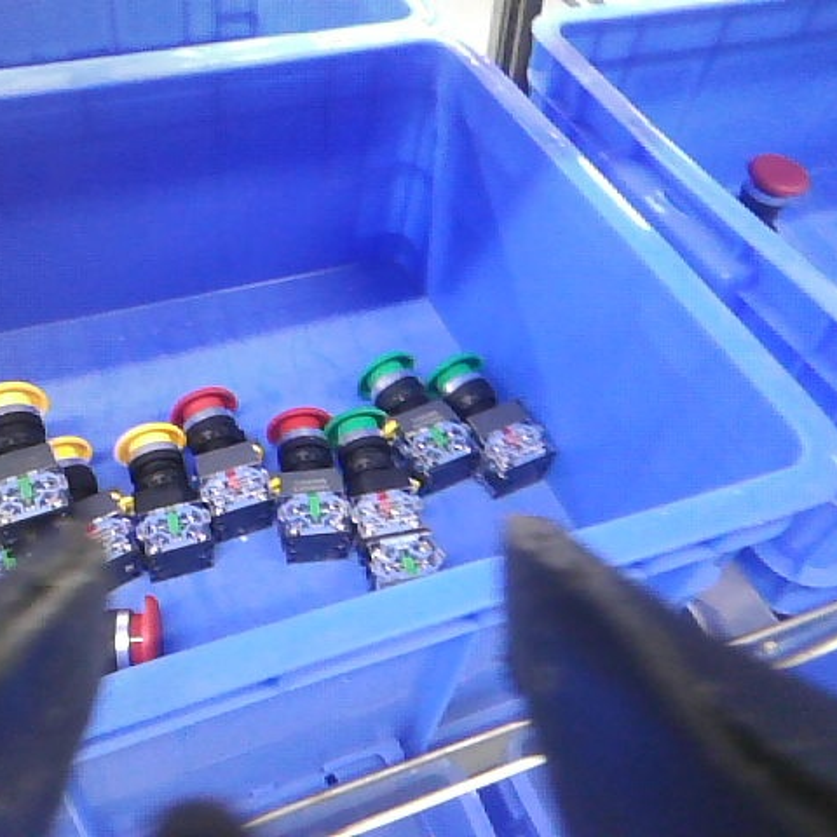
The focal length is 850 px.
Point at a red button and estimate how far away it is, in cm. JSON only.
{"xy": [778, 175], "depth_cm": 55.8}
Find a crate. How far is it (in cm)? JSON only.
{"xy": [128, 231], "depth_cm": 50.1}
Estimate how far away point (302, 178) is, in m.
0.517
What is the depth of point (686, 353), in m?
0.348
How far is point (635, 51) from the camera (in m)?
0.532
